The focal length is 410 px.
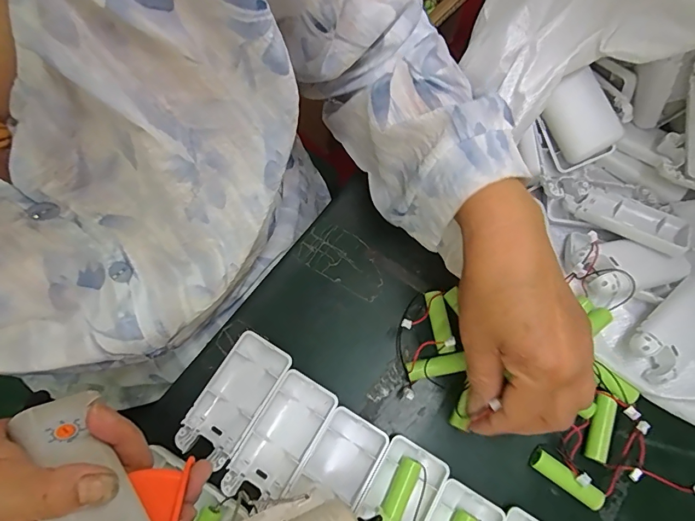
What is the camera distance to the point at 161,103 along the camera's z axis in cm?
20.0

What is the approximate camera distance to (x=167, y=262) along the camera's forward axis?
256mm

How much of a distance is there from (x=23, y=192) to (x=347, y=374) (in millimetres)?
241

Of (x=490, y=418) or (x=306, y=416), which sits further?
(x=306, y=416)

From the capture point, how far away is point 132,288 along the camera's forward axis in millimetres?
258

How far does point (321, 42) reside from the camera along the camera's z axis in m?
0.235

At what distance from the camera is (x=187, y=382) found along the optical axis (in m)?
0.319

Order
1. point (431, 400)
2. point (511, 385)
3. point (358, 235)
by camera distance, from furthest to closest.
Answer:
1. point (358, 235)
2. point (431, 400)
3. point (511, 385)

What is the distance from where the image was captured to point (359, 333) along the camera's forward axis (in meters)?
0.342

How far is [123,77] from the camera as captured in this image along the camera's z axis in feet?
0.593

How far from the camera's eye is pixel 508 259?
229 millimetres

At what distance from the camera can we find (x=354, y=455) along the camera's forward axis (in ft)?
0.994

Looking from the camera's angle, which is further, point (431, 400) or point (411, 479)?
point (431, 400)

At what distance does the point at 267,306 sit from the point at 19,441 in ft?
0.571

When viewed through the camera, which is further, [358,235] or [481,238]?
[358,235]

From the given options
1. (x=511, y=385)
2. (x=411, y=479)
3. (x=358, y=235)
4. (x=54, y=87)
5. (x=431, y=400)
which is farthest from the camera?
(x=358, y=235)

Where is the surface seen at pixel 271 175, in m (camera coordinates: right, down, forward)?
(-0.045, -0.050, 0.241)

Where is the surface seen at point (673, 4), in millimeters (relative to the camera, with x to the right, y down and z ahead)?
(204, -161, 256)

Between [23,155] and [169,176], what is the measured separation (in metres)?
0.058

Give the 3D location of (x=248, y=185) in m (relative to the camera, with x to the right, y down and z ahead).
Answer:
(-0.058, -0.044, 0.241)

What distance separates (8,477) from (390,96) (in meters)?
0.304

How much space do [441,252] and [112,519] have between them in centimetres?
27.4

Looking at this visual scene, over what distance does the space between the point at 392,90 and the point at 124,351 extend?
9.88 inches
